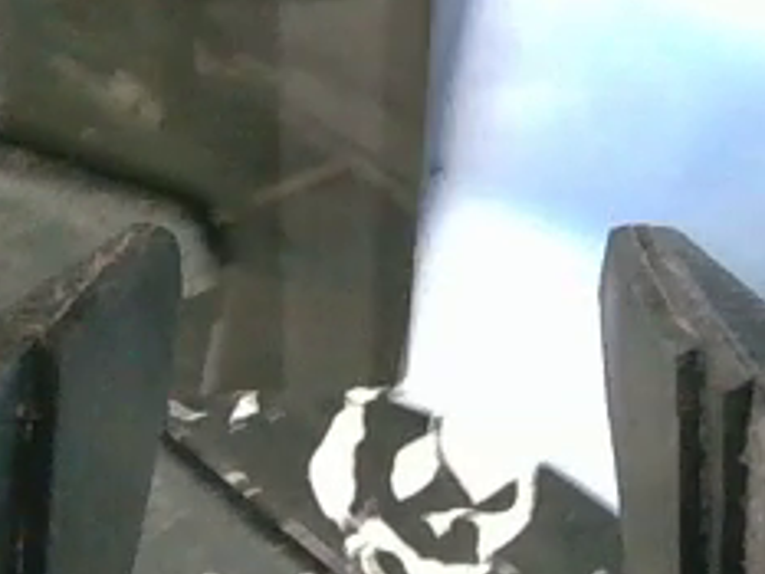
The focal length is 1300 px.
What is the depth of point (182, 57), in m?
0.158
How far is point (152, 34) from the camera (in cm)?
15.6
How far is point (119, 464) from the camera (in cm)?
12.2
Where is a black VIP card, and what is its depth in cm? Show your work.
Position in the image: (211, 8)
Opposite edges: (4, 108), (424, 118)
Size in the image = sqrt((424 - 4)^2 + (118 - 108)^2) = 420 px
Real size ≈ 5.2 cm
Distance = focal length * real size / size in the image = 1300 * 5.2 / 420 = 16.1 cm
